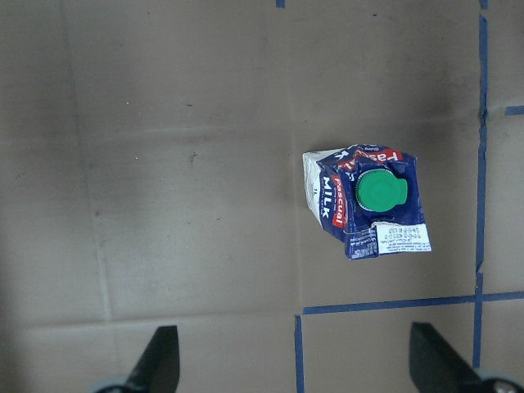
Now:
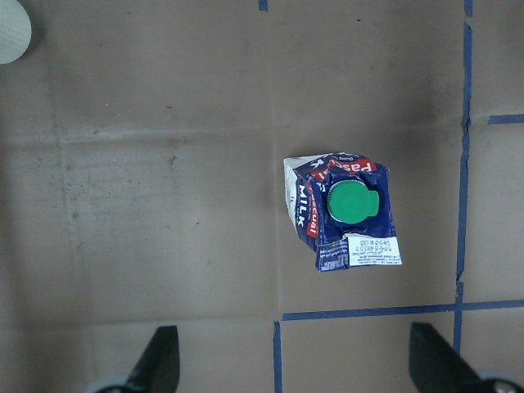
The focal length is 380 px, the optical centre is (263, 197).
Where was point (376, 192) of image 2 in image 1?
[404, 180]
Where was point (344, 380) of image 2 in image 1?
[365, 373]
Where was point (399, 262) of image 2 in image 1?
[429, 248]
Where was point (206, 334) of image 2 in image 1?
[228, 329]
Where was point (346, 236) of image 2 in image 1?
[375, 224]
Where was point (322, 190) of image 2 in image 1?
[351, 179]
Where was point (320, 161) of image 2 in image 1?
[345, 153]
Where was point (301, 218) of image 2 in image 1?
[326, 209]
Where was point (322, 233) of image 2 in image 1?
[351, 222]
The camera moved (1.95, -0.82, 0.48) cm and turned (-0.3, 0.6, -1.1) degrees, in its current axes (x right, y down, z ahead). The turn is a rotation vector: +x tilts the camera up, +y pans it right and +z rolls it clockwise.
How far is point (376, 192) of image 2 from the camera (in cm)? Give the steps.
Same point in image 1: (404, 180)
Lens distortion: small
Corrected for the turn = (404, 180) rotated by (0.3, -0.6, 1.1) degrees = (400, 181)
Disparity in x = 400 - 376 = 24 px
Pixels from centre = 400 - 263 = 137 px
Depth = (focal length * move right - pixels from centre * move ahead) / disparity = (380 * 1.95 - 137 * 0.48) / 24 = (741 - 65.76) / 24 = 675.24 / 24 = 28.1 cm
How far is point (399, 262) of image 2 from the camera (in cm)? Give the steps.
Same point in image 1: (429, 248)
Lens distortion: small
Corrected for the turn = (429, 248) rotated by (0.3, -0.6, 1.1) degrees = (423, 249)
Disparity in x = 423 - 399 = 24 px
Pixels from centre = 423 - 263 = 160 px
Depth = (focal length * move right - pixels from centre * move ahead) / disparity = (380 * 1.95 - 160 * 0.48) / 24 = (741 - 76.8) / 24 = 664.2 / 24 = 27.7 cm
